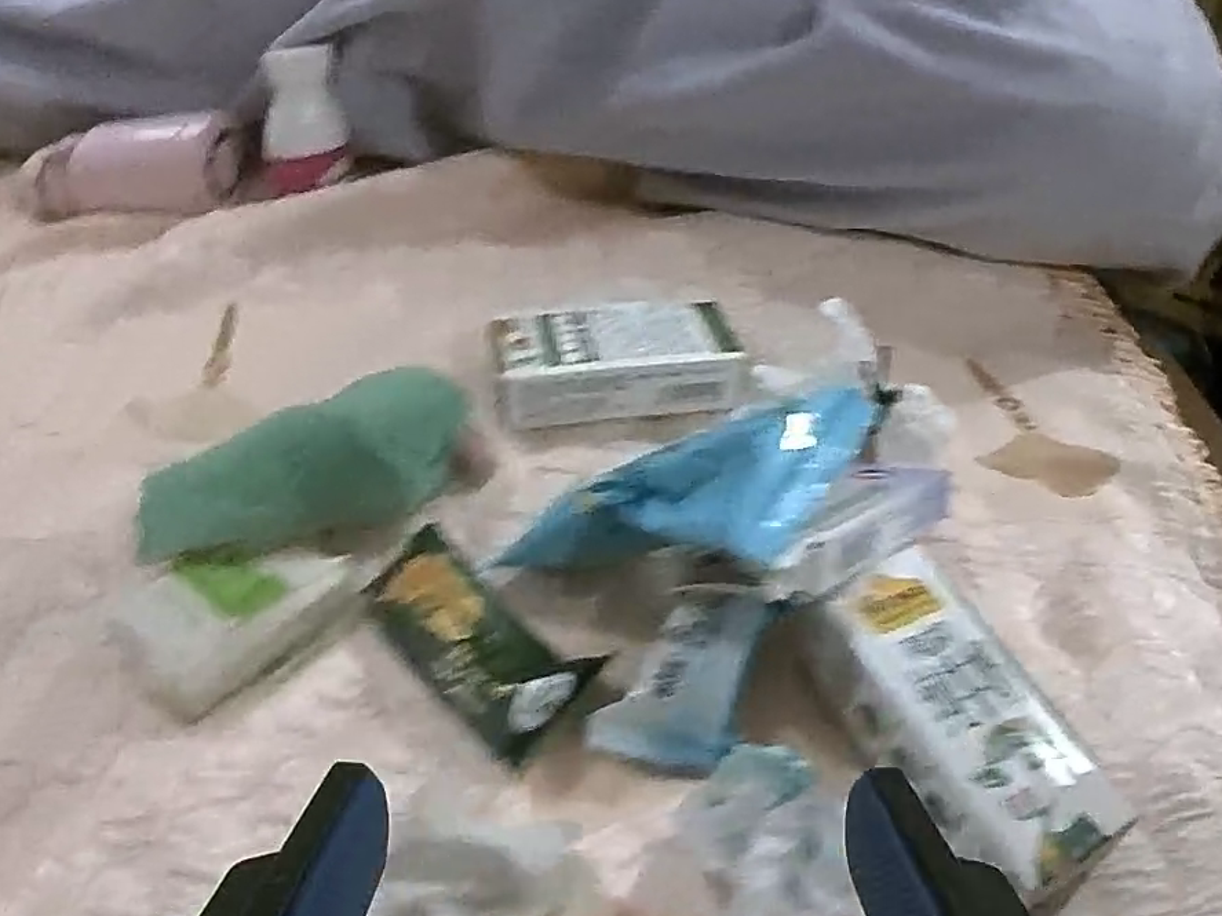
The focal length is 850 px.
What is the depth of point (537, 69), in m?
0.383
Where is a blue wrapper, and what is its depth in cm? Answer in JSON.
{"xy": [723, 484], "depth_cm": 24.4}
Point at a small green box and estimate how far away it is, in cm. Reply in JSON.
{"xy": [613, 360], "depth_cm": 34.1}
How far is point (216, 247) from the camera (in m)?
0.392
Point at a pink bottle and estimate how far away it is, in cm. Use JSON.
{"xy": [145, 160], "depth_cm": 40.5}
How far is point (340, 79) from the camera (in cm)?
40.5
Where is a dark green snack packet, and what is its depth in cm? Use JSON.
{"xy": [482, 663], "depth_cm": 25.2}
